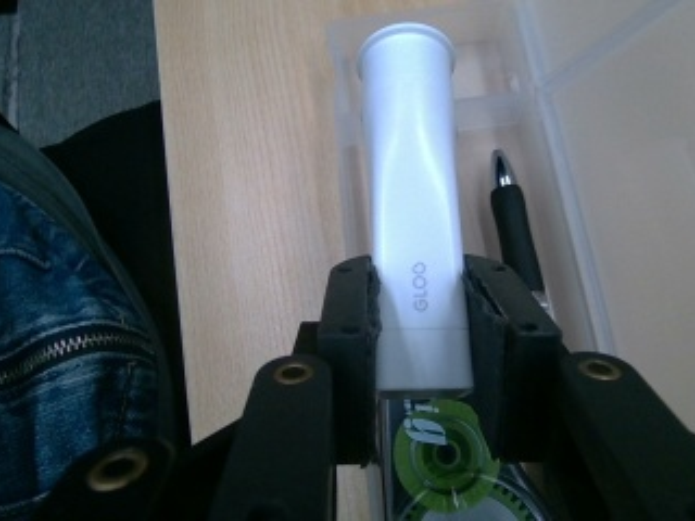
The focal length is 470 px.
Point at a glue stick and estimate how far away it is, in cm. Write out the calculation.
Position in the image: (411, 207)
Edge pixels: (371, 210), (456, 206)
Span in the image = sqrt((456 - 371)^2 + (210 - 206)^2) = 85 px
Real span: about 1.9 cm
Distance from the camera = focal length * real span / span in the image = 470 * 1.9 / 85 = 10.5 cm
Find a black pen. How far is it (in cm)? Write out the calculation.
Position in the image: (520, 231)
Edge pixels: (495, 227), (529, 220)
Span in the image = sqrt((529 - 495)^2 + (227 - 220)^2) = 35 px
Real span: about 1.2 cm
Distance from the camera = focal length * real span / span in the image = 470 * 1.2 / 35 = 16.1 cm
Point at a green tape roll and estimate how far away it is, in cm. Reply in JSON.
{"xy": [444, 456], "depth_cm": 13.5}
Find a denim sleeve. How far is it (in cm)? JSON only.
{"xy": [14, 326], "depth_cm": 18.1}
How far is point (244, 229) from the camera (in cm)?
17.7
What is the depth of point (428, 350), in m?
0.092
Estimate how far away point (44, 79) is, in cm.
101.5
